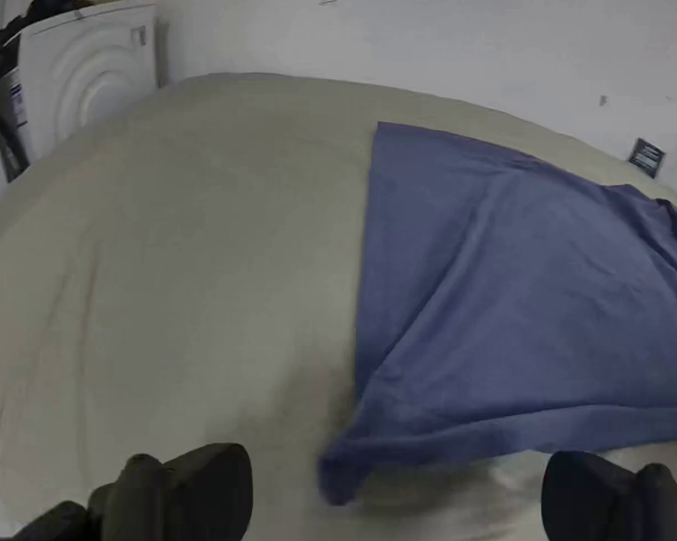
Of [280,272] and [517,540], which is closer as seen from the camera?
[517,540]

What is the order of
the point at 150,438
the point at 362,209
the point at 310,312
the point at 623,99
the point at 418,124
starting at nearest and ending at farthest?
the point at 150,438, the point at 310,312, the point at 362,209, the point at 418,124, the point at 623,99

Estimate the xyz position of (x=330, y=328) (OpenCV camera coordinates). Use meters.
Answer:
(-0.005, 0.033, 0.180)

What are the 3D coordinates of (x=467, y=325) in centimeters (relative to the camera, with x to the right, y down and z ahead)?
(7.7, 3.3, 17.6)

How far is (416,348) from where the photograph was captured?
0.539 feet

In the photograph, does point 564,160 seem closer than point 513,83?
Yes

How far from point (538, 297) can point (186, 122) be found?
1.793ft

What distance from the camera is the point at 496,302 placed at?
0.19 meters

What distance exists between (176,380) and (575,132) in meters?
1.28

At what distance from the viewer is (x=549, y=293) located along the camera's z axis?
0.647 ft

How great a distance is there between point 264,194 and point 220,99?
0.44 metres

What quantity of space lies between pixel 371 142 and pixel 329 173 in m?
0.12

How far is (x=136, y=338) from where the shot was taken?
169 mm

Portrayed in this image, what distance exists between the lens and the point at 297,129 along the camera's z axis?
420 millimetres

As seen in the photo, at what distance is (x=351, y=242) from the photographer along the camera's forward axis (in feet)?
0.78

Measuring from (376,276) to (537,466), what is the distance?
15.5 centimetres

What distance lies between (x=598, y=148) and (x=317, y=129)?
1.10 m

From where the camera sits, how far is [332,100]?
23.19 inches

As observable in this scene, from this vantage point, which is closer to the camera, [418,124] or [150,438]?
[150,438]

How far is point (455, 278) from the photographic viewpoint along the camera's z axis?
0.20 m

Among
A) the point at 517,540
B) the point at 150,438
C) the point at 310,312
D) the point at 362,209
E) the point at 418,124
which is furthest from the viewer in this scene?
the point at 418,124

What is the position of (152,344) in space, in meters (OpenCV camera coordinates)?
(-0.113, 0.040, 0.167)

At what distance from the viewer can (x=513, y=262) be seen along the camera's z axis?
0.710ft
